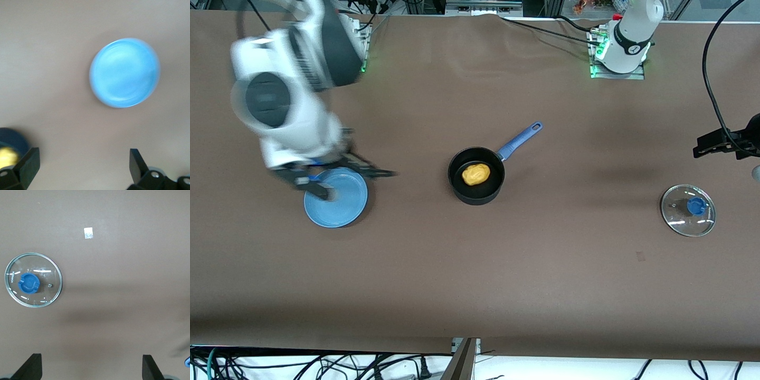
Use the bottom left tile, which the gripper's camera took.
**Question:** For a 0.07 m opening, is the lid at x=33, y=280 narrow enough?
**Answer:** no

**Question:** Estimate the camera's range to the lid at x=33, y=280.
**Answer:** approximately 0.506 m

